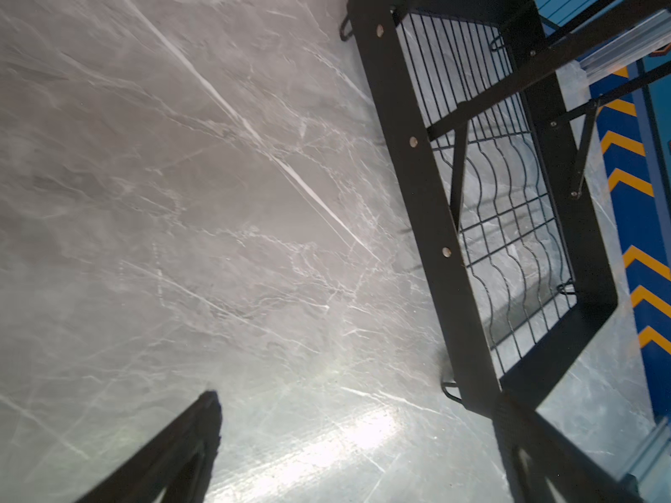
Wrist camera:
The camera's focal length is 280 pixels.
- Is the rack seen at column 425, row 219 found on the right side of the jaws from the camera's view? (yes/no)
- Yes.
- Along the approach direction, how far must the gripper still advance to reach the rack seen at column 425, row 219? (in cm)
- 18 cm in the pointing direction.
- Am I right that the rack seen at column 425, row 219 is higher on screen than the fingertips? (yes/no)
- Yes.
